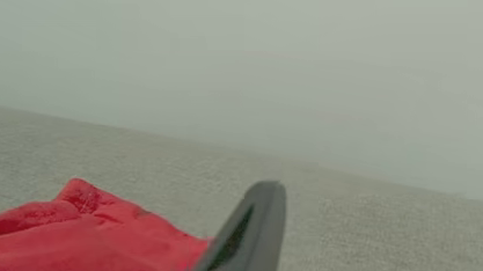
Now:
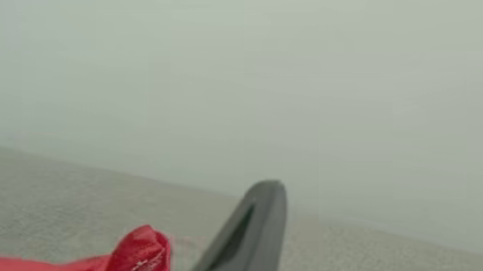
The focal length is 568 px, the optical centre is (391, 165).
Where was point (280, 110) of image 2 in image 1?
[202, 46]
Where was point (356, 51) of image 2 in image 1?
out of view
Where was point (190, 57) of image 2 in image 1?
out of view
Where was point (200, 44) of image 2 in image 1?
out of view
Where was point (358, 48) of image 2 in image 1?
out of view
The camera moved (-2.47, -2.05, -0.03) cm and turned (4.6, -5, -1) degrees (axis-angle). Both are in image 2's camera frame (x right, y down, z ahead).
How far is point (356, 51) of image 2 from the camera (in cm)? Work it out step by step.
Same point in image 1: out of view, so can't triangulate
Depth by eye ≈ 60.9 cm
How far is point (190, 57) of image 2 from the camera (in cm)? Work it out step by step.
Same point in image 1: out of view, so can't triangulate
Depth by eye ≈ 65.8 cm
